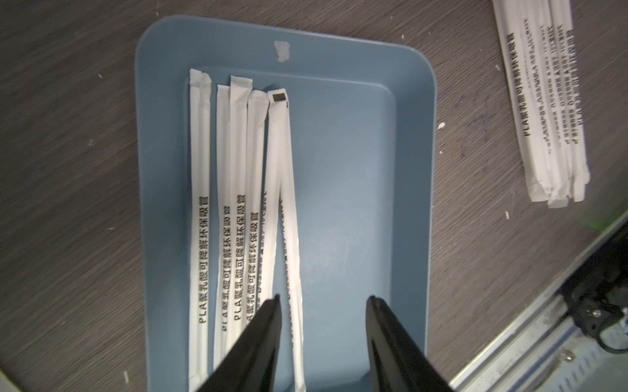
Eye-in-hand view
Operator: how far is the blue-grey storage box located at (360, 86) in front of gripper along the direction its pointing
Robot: 13.5 cm
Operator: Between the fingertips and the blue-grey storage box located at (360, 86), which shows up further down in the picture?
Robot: the fingertips
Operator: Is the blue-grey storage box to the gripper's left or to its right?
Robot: right
